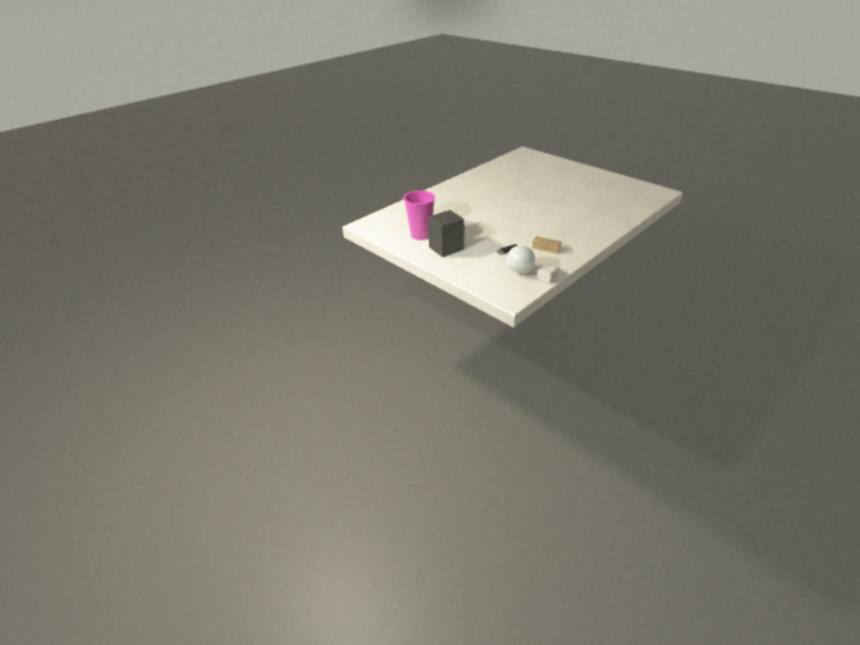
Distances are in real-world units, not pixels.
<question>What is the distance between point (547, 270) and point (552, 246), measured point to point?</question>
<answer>11 centimetres</answer>
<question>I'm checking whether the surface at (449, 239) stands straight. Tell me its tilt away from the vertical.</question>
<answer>0°</answer>
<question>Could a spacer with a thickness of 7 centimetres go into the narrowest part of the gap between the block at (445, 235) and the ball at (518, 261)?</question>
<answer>yes</answer>
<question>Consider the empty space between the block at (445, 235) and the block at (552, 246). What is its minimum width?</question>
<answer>15 centimetres</answer>
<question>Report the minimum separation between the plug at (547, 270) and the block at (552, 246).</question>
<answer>7 centimetres</answer>
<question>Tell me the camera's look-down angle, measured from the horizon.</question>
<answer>38°</answer>
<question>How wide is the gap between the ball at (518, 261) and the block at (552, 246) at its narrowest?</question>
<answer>7 centimetres</answer>
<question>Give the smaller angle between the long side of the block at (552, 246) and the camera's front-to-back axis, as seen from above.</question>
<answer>61°</answer>
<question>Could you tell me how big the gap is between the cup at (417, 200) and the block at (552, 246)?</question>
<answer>23 centimetres</answer>
